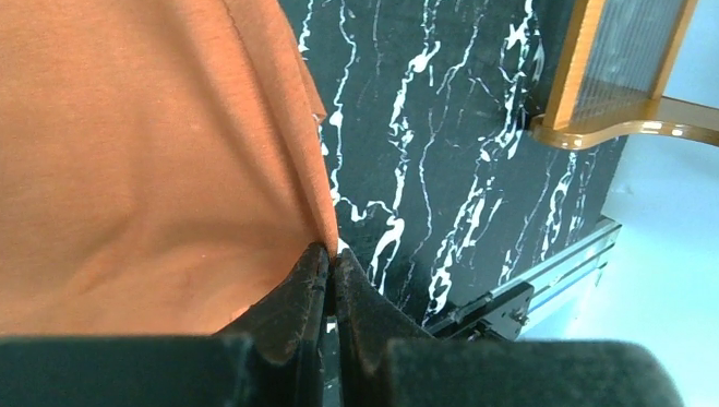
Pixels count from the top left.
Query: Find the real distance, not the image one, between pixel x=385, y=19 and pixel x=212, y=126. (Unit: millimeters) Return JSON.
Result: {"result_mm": 100}
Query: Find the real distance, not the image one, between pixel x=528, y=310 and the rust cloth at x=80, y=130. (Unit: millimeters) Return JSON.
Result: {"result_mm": 459}
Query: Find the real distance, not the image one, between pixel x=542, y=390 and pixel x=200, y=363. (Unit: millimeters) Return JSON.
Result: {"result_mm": 23}
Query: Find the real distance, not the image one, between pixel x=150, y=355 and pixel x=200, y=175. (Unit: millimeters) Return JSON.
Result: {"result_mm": 139}
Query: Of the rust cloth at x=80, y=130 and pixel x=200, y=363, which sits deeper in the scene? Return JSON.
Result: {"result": "rust cloth at x=80, y=130"}
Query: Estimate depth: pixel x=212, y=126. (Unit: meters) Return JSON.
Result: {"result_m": 0.157}
